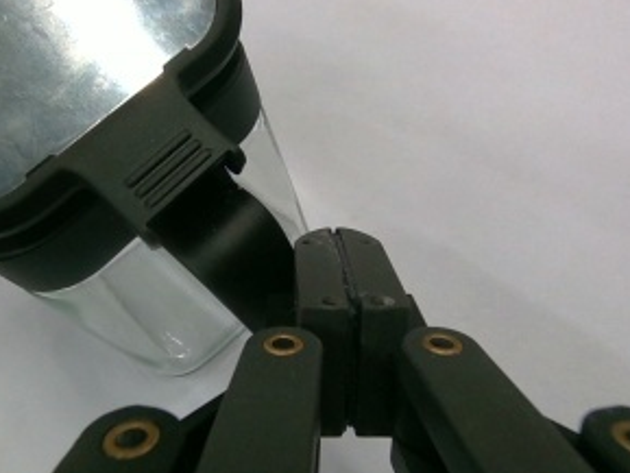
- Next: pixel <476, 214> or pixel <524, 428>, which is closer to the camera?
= pixel <524, 428>
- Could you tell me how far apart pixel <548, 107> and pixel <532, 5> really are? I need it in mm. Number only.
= 65
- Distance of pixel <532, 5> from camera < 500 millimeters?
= yep
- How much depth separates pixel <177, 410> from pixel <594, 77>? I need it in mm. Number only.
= 40
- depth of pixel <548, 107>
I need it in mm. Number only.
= 182
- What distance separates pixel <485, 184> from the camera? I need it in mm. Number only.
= 169
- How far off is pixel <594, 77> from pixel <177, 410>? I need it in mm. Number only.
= 194
